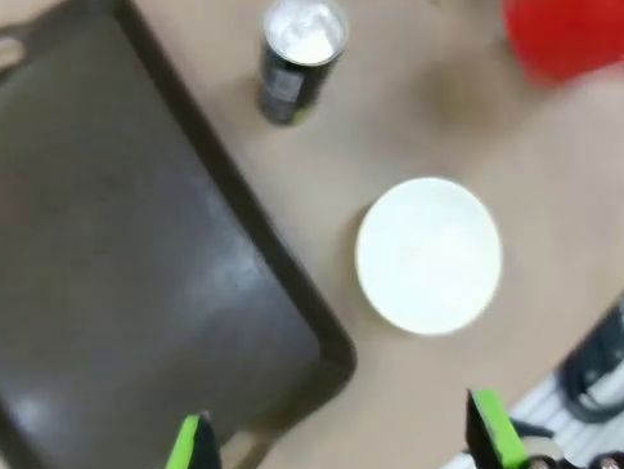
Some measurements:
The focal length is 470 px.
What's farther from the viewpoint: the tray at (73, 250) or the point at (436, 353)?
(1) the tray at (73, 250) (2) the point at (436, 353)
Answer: 2
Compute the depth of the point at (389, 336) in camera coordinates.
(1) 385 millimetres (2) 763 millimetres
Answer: 1
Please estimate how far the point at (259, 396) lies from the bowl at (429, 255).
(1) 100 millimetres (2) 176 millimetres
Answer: 2
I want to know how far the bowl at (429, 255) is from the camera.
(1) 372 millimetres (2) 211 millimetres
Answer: 1
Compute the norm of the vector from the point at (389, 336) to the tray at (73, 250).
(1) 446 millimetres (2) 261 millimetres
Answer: 2
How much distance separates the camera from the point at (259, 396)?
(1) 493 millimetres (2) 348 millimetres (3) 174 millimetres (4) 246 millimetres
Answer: 2
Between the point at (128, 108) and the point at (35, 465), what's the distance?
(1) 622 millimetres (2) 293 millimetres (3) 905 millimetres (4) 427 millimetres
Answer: 2
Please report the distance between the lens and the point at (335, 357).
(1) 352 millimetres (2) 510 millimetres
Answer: 1
